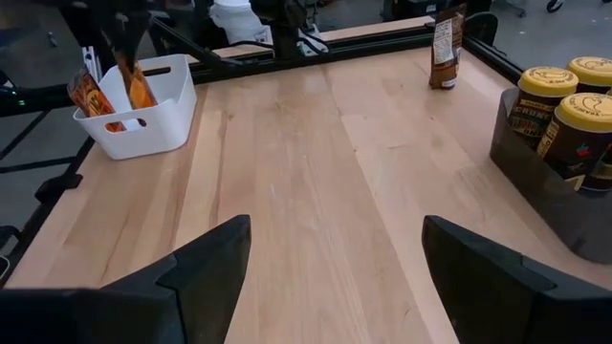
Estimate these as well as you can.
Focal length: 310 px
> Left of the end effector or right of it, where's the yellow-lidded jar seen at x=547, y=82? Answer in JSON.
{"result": "right"}
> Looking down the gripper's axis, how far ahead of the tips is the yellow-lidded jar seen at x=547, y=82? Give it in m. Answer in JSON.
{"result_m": 0.221}
